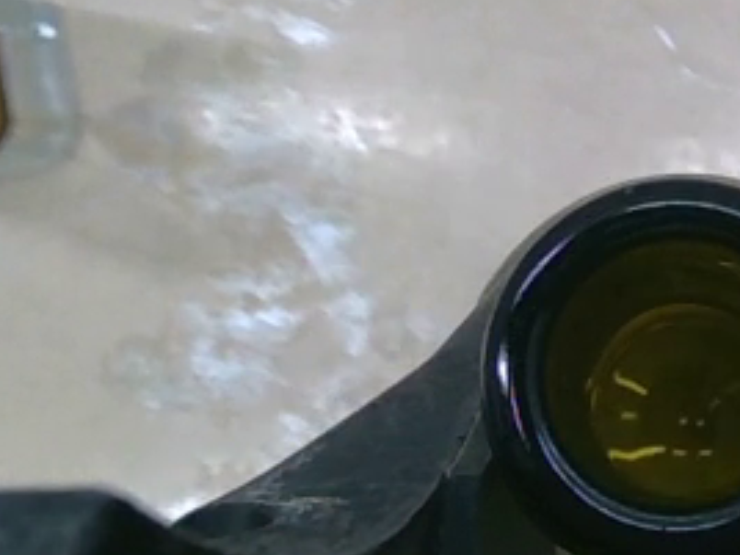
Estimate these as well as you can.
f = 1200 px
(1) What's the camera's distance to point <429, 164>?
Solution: 0.423 m from the camera.
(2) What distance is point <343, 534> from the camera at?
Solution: I'd estimate 0.075 m.
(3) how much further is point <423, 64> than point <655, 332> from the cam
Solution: Roughly 0.314 m farther from the camera.
